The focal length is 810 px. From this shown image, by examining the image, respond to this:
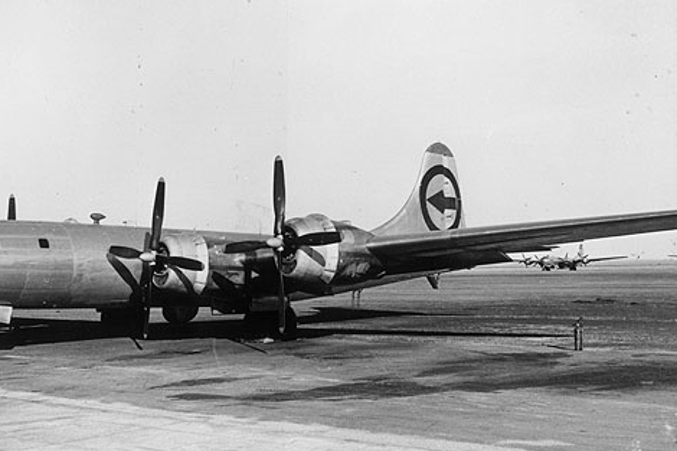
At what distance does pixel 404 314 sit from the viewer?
35.6 m

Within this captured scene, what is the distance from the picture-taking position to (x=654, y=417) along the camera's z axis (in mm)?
11541

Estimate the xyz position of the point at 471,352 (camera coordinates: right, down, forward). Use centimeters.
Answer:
(329, 313, 2010)

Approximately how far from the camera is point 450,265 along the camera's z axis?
25.0 m

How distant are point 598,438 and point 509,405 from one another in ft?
8.14

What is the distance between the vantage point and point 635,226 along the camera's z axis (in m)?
20.2

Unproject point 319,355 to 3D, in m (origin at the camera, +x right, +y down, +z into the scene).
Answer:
(-0.48, 3.18, 19.85)

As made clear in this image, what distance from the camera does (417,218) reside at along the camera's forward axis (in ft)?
99.4

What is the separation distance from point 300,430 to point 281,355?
30.9ft

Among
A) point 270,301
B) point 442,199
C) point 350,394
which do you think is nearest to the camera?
point 350,394

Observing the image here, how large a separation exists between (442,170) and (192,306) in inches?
466

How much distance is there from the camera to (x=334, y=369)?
17.1 m

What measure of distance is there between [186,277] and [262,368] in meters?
5.92

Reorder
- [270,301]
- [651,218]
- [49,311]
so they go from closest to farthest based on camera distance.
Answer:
[651,218] < [270,301] < [49,311]

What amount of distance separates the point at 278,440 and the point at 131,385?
19.3ft

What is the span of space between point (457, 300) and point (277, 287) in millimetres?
27230

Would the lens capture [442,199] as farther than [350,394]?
Yes

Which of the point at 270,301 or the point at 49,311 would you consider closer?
the point at 270,301

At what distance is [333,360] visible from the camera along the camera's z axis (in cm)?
1864

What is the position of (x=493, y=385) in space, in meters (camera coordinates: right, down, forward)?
(2.78, 2.87, 14.60)

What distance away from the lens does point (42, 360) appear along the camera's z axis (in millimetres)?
19199

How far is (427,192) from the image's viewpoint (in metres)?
30.6
